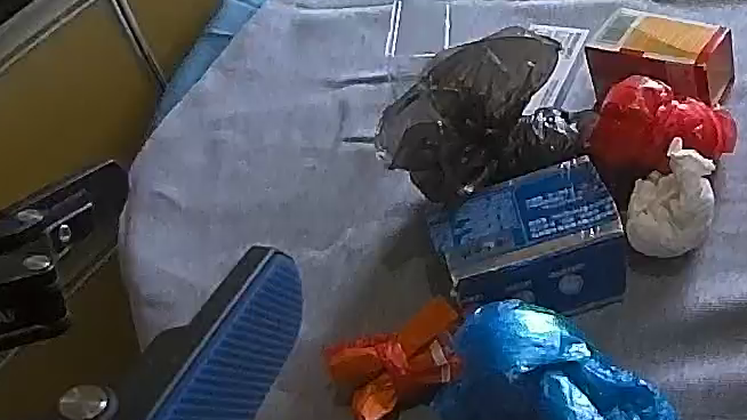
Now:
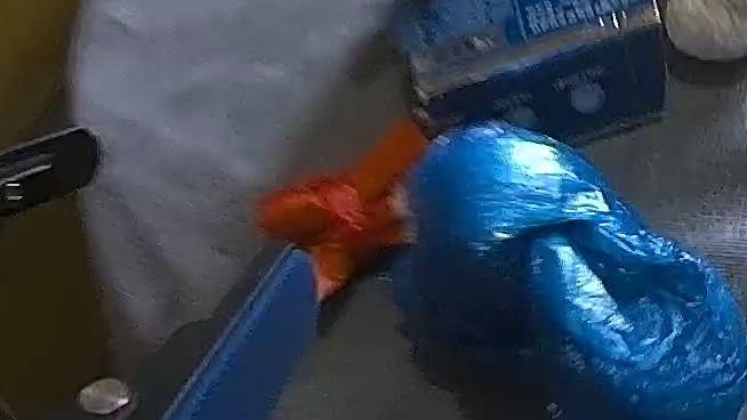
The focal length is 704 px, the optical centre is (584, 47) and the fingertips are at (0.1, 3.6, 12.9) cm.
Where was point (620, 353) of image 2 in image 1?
out of view
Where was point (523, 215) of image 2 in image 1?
[537, 356]
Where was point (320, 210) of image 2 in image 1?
[375, 359]
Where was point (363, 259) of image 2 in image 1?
[407, 395]
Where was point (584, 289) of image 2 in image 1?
[577, 402]
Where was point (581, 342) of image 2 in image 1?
out of view
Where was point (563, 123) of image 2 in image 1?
[556, 302]
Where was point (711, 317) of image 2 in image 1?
[658, 418]
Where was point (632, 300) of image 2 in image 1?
[607, 410]
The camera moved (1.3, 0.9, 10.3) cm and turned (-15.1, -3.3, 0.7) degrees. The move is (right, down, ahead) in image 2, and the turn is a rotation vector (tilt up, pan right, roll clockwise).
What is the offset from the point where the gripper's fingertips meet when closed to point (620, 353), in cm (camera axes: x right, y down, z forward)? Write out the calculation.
Match in image 1: out of view, so can't triangulate
Estimated depth ~ 14.5 cm
Right of the camera ~ 0.8 cm
Down from the camera ~ 6.8 cm
From the fingertips = (right, down, depth) - fingertips = (0.8, 6.8, 14.5) - (0.1, 3.6, 12.9) = (0.7, 3.2, 1.6) cm
Between the fingers? no
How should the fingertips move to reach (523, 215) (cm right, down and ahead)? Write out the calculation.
Match in image 1: (537, 356)
Lens distortion: too large to triangulate
Estimated depth ~ 16.8 cm
Right of the camera = (x - centre x) * depth / focal length = (523 - 584) * 16.8 / 704 = -1.5 cm
Down from the camera = (y - centre y) * depth / focal length = (215 - 47) * 16.8 / 704 = 4.0 cm
From the fingertips = (right, down, depth) - fingertips = (-1.5, 4.0, 16.8) - (0.1, 3.6, 12.9) = (-1.6, 0.4, 3.9) cm
Between the fingers? no
